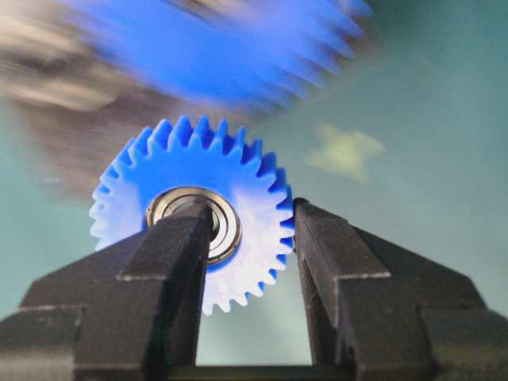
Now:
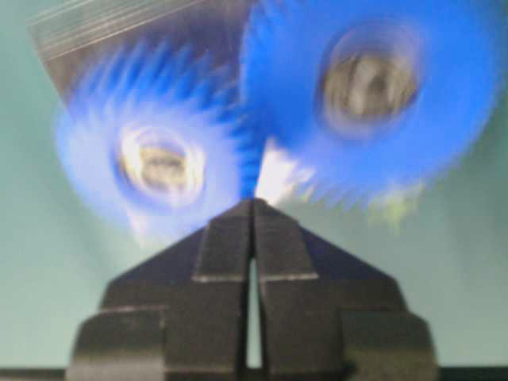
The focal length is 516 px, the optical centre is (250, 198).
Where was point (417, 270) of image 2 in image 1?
hidden
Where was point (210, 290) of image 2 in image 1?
on the gripper
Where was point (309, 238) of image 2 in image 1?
on the gripper
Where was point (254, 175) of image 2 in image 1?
moved
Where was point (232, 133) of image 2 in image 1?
moved
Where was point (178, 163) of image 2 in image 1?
moved
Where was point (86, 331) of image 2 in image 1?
on the gripper
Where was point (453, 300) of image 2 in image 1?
hidden
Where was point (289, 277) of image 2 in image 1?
on the gripper
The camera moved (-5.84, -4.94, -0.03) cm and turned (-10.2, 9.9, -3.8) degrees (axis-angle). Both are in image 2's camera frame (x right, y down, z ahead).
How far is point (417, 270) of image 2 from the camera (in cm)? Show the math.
In image 1: hidden, so can't triangulate
Depth by eye ≈ 26.7 cm
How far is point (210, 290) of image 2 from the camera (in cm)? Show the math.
In image 1: it moves with the camera, so can't triangulate
Depth by eye ≈ 8.8 cm
